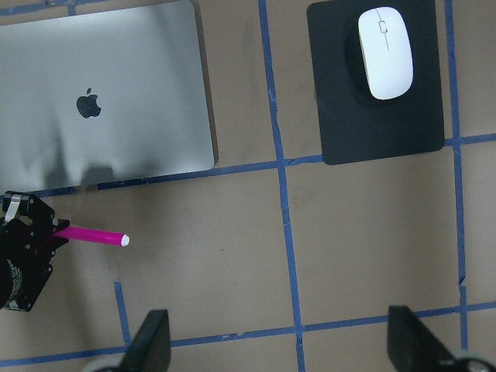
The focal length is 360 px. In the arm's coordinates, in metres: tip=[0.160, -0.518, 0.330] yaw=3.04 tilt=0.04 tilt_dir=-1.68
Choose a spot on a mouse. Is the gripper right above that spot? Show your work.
Mouse: pixel (384, 42)
Spot straight below the gripper: (259, 211)
Gap right in the image ≈ 0.157 m
Gap up in the image ≈ 0.213 m
Image right, in the arm's axes = (cos(yaw), sin(yaw)) = (cos(3.04), sin(3.04)) = (-0.995, 0.101)
Image up, in the arm's axes = (-sin(yaw), cos(yaw)) = (-0.101, -0.995)
Move = gap right × image right + gap up × image up = 0.157 × (-0.995, 0.101) + 0.213 × (-0.101, -0.995) = (-0.178, -0.196) m
Goal = tip + move = (0.160, -0.518) + (-0.178, -0.196) = (-0.018, -0.714) m
Distance to move = √((-0.178)² + (-0.196)²) = 0.265 m
Lined up (within 0.02 m)? 0.265 ≥ 0.02, so no
